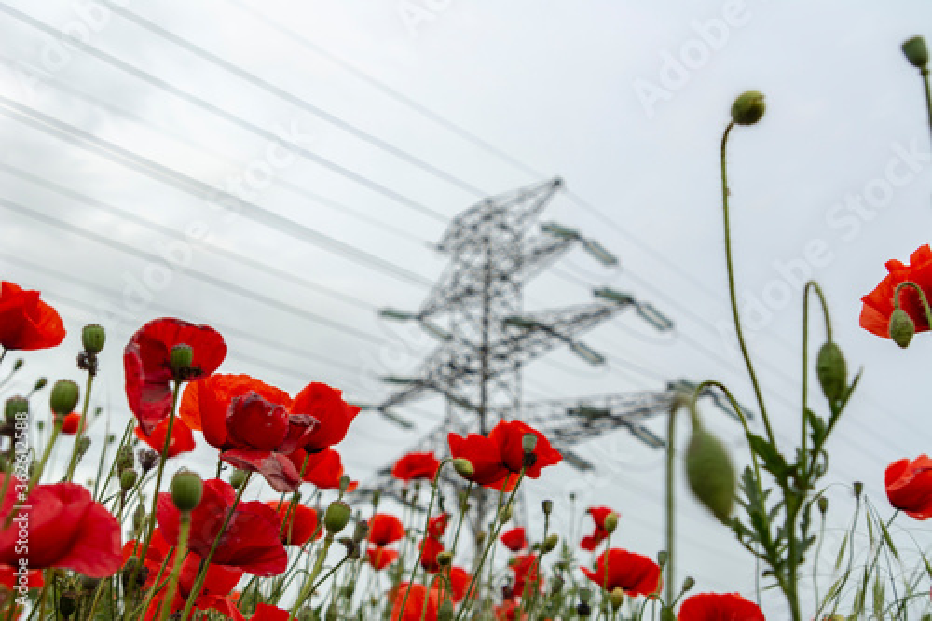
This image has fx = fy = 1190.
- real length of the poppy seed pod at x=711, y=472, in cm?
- Approximately 2.4 cm.
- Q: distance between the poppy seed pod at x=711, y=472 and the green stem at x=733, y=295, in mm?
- 56 mm or so.
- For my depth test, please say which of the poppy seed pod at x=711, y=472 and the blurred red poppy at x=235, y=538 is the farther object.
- The blurred red poppy, it's more distant.
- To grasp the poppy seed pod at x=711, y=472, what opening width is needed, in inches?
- Around 0.4 in, I'd say.
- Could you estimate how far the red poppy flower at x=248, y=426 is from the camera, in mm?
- Depth: 415 mm.
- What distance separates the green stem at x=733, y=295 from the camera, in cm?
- It's 32.0 cm away.
